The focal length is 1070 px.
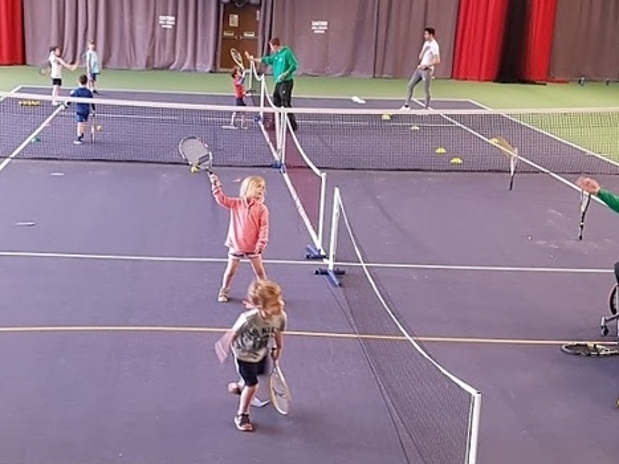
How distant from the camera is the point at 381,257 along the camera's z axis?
11660 millimetres

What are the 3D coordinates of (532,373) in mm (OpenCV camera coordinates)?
(1722, 1102, 8395)

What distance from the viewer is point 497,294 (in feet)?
34.5

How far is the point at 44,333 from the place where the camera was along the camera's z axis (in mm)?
8644

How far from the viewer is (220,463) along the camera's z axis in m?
6.45

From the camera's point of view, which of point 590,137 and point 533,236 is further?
point 590,137

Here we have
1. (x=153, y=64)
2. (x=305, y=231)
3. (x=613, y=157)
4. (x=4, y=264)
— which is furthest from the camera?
(x=153, y=64)

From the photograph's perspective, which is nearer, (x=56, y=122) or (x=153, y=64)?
(x=56, y=122)

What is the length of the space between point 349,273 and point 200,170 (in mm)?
5005

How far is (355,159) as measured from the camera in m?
17.9

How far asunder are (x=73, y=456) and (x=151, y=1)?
2603cm

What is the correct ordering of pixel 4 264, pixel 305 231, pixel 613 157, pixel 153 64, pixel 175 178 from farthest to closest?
pixel 153 64
pixel 613 157
pixel 175 178
pixel 305 231
pixel 4 264

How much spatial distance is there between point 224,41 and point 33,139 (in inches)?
559

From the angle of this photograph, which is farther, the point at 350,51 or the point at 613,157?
the point at 350,51

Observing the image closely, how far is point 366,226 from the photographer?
13.1 meters

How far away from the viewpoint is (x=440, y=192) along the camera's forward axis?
50.5 ft

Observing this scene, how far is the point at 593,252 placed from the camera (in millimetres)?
12397

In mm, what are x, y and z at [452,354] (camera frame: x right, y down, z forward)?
(1154, 998, 8726)

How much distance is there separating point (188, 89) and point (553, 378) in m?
19.8

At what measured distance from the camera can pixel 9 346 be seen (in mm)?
8267

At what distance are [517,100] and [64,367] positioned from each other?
20674 mm

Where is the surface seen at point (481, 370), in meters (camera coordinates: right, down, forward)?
(1.34, 1.08, 8.40)

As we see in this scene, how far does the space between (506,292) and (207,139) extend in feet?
31.7
